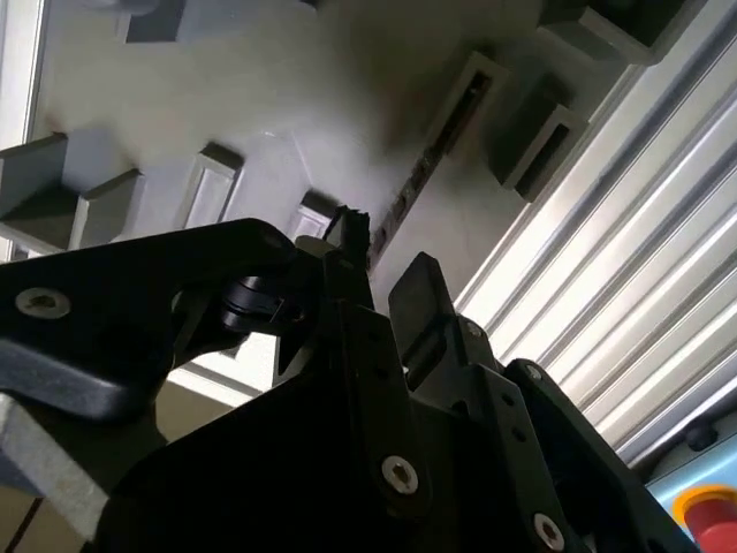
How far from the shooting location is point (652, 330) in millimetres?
239

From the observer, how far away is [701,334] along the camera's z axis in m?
0.239

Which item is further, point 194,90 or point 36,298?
point 194,90

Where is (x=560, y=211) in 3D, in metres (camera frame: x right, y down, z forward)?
(0.089, -0.030, 0.210)

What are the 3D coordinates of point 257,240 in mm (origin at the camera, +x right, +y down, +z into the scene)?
(-25, -8, 104)

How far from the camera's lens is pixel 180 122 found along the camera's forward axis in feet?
0.626

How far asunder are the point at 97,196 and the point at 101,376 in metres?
0.144

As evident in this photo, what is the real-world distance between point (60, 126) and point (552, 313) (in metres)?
0.248

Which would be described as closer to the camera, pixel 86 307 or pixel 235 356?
pixel 86 307

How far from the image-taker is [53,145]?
0.626 feet

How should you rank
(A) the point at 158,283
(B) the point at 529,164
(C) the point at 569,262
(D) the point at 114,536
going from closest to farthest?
(D) the point at 114,536, (A) the point at 158,283, (B) the point at 529,164, (C) the point at 569,262

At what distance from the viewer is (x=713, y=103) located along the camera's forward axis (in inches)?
7.28

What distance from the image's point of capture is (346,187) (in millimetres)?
201

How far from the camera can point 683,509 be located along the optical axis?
252 millimetres

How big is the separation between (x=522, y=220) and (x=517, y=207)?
1.2 cm

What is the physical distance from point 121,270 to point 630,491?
10.0 cm

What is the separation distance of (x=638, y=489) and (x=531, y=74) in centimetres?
15.1

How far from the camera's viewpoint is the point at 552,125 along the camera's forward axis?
0.165 m

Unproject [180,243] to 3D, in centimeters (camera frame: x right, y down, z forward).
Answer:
(-3.7, -0.6, 9.0)

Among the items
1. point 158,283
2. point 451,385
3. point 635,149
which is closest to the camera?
point 158,283

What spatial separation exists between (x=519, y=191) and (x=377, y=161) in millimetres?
60

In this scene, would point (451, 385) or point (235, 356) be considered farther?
point (235, 356)

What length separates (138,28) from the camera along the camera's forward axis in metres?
0.147
